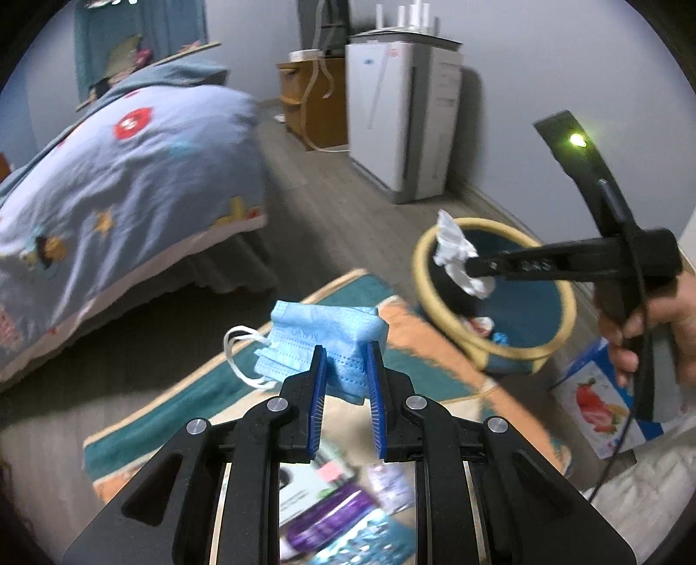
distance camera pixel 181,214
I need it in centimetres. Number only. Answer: 31.4
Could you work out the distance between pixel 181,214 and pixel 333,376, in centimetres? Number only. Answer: 32.9
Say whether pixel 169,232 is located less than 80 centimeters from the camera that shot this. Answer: yes
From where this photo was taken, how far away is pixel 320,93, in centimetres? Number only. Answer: 101.9
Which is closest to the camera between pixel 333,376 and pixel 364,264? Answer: pixel 333,376
